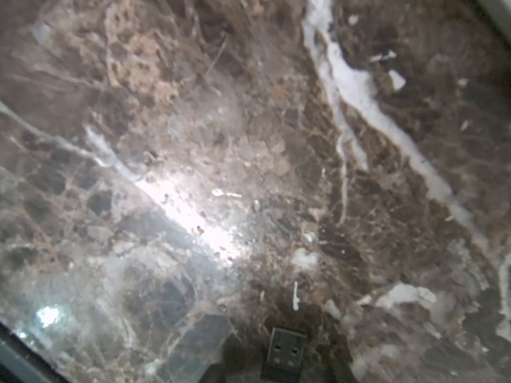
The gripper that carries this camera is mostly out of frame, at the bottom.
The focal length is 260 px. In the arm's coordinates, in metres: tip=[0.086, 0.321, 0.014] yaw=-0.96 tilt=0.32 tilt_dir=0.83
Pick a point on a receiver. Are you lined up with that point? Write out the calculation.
Receiver: pixel (284, 355)
Spot straight below the gripper: (278, 375)
Offset right in the image: about 0.002 m
Offset up in the image: about 0.007 m
Image right, in the arm's axes = (cos(yaw), sin(yaw)) = (cos(-0.96), sin(-0.96)) = (0.574, -0.819)
Image up, in the arm's axes = (-sin(yaw), cos(yaw)) = (0.819, 0.574)
Move = offset right * image right + offset up * image up = 0.002 * (0.574, -0.819) + 0.007 * (0.819, 0.574) = (0.007, 0.002) m
Target = tip + move = (0.086, 0.321) + (0.007, 0.002) = (0.093, 0.323) m
Distance to move = sqrt(0.007^2 + 0.002^2) = 0.007 m
Lined up (within 0.02 m)? 0.007 < 0.02, so yes
